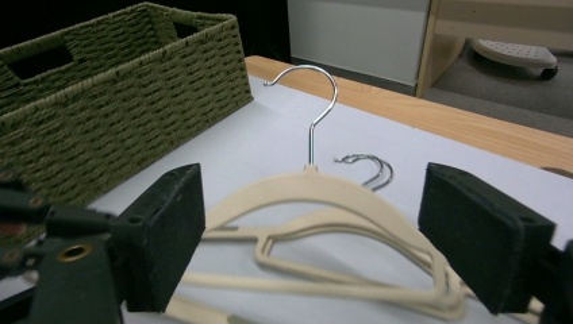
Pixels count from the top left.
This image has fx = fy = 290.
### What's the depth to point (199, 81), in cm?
Depth: 36.8 cm.

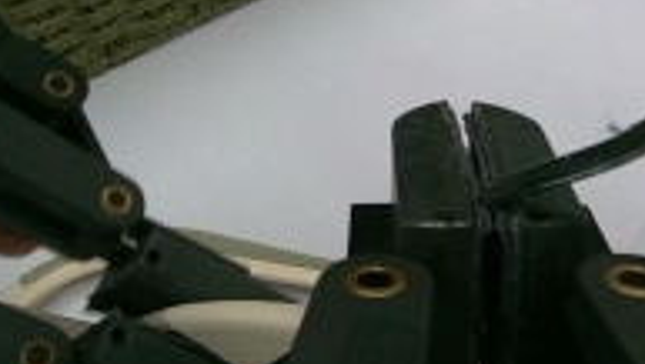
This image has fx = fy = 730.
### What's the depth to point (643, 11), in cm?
Depth: 34.2 cm.

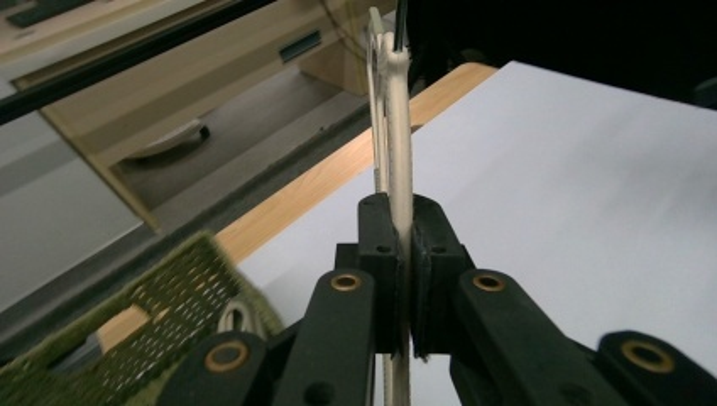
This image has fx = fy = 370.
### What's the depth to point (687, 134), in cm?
Depth: 48.6 cm.

